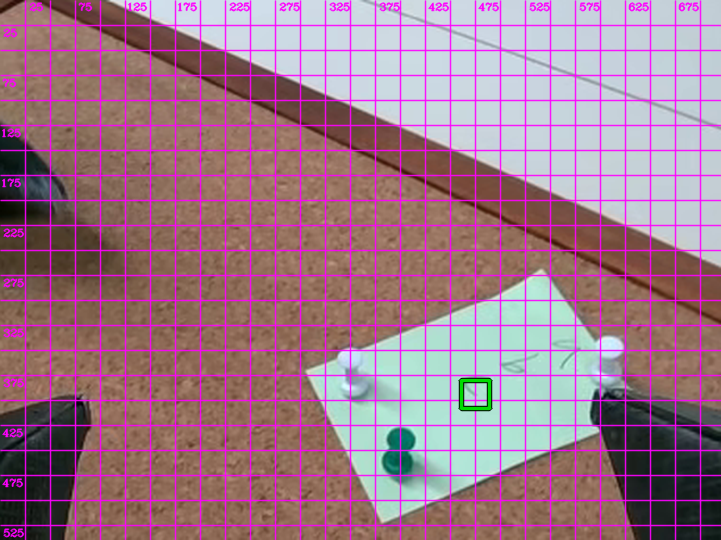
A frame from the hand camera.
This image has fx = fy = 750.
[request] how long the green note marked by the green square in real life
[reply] 7.7 centimetres.
